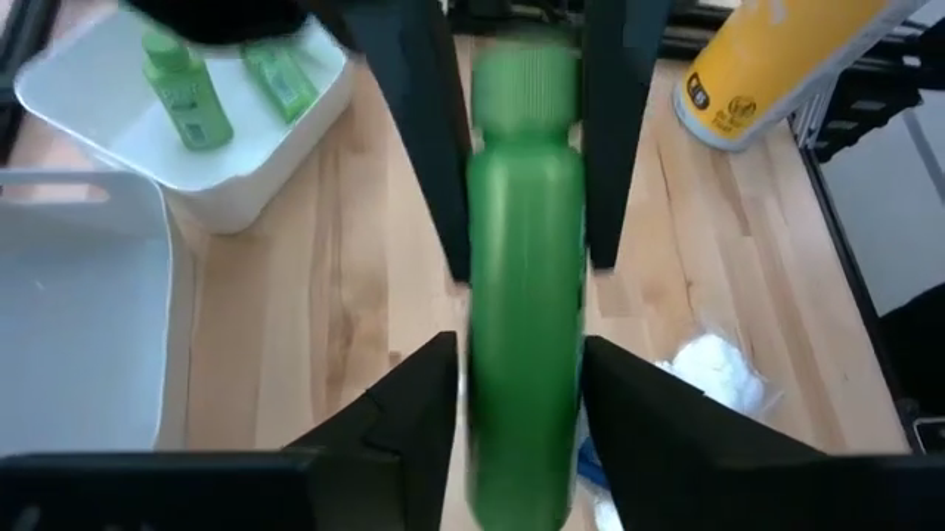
Prompt: Relative to my gripper, is the small bright green plastic bottle at (174, 68) on the left or the right?
A) right
B) left
Response: B

Prompt: Relative to my gripper, is the white tray at (96, 266) on the left or the right?
A) left
B) right
Response: A

Prompt: Tell me how much farther the gripper must advance to line up with the small bright green plastic bottle at (174, 68).
A) 0.23 meters
B) 0.12 meters
C) 0.80 meters
D) 0.43 meters
Response: A

Prompt: What is the remaining forward travel for the fingers to reach the white tray at (96, 266)?
A) 0.21 meters
B) 0.40 meters
Response: A

